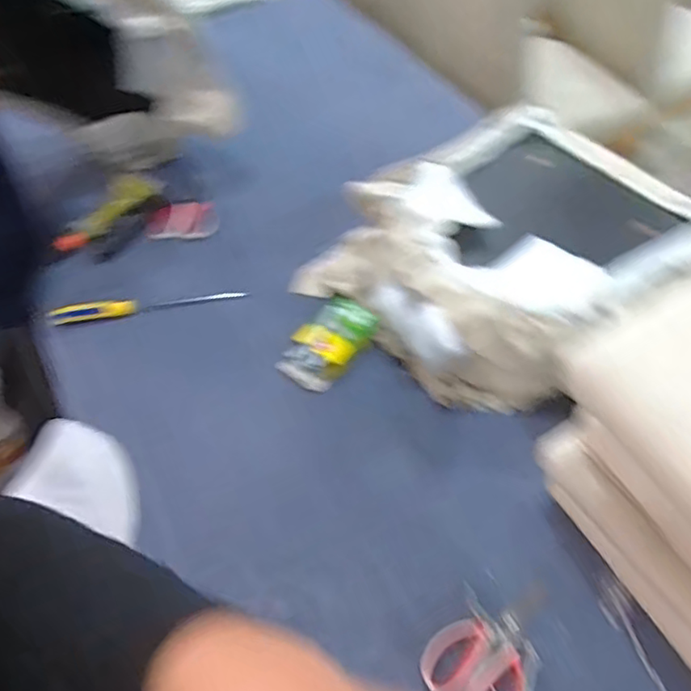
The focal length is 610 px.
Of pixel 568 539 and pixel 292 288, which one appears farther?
pixel 292 288

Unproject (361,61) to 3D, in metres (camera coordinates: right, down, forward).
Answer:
(0.039, -0.684, 1.453)

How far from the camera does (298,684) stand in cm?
23.7

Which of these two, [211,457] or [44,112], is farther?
[44,112]

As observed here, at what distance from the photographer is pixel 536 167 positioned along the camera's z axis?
99.8 centimetres

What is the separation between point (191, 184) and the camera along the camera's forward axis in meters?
1.19

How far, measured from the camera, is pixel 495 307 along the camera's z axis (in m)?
0.81

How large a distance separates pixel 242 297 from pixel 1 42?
0.58m

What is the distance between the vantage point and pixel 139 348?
3.288ft

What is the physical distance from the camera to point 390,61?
4.762 ft

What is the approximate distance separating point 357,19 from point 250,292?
862 mm

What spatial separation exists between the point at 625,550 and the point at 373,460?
1.191 ft

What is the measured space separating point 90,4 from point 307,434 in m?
0.78

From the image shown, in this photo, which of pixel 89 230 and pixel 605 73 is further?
pixel 605 73

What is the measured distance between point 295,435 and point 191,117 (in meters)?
0.61

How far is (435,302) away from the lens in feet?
2.72

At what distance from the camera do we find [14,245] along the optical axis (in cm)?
117.7

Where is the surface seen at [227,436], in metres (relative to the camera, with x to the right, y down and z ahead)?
(-0.182, 0.139, 0.951)

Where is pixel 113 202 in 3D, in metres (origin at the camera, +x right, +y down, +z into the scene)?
(-0.439, -0.272, 1.158)

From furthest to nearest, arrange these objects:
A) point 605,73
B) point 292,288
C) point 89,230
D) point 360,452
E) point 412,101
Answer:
point 605,73 → point 412,101 → point 89,230 → point 292,288 → point 360,452

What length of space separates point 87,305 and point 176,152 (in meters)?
0.39

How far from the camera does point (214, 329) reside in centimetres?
100.4

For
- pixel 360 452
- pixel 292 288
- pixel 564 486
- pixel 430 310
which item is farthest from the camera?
pixel 292 288
